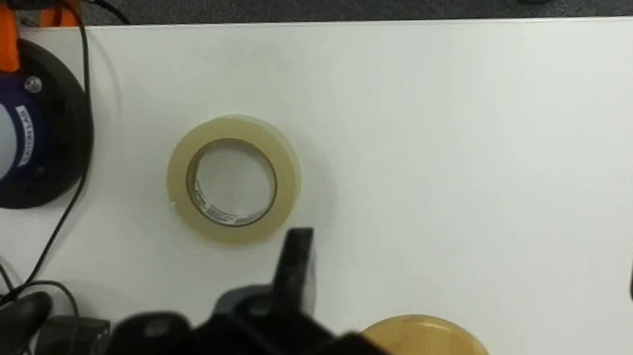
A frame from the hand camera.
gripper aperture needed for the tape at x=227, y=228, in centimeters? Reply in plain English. Around 11.9 cm, I'd say.
